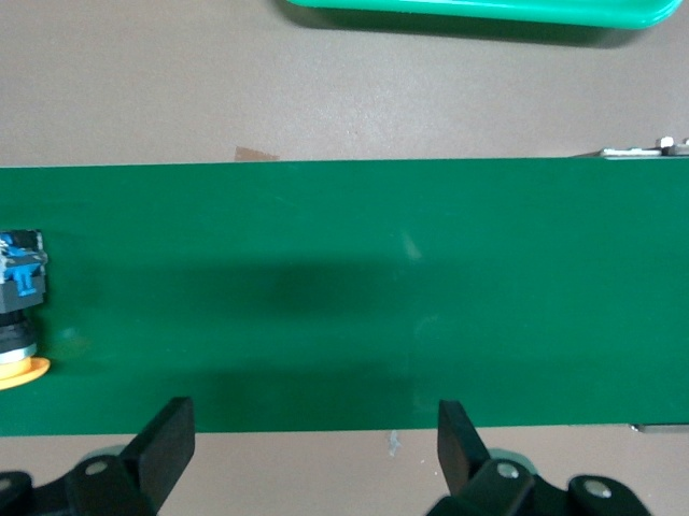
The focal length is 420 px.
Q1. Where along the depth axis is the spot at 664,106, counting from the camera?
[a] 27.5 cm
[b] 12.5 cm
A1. [a] 27.5 cm

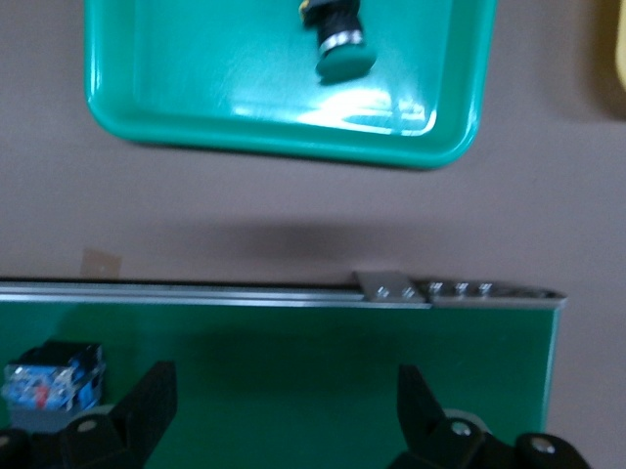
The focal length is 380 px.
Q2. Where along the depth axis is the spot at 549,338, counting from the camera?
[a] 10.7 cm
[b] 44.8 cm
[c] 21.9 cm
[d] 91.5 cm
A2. [c] 21.9 cm

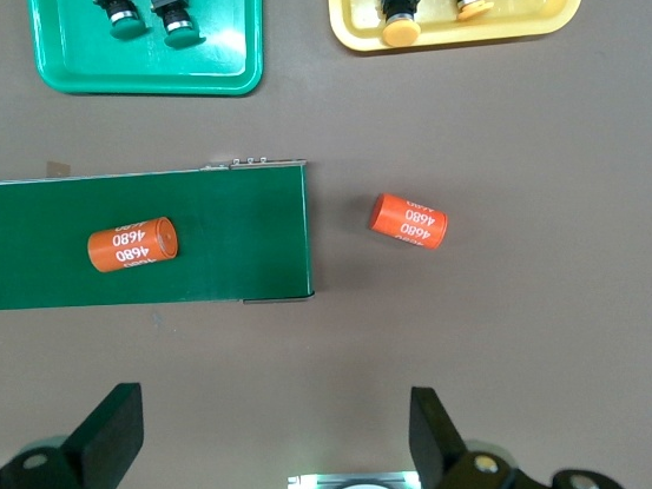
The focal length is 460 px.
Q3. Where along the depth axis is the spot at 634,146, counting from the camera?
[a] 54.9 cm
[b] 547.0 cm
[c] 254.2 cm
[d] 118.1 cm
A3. [a] 54.9 cm

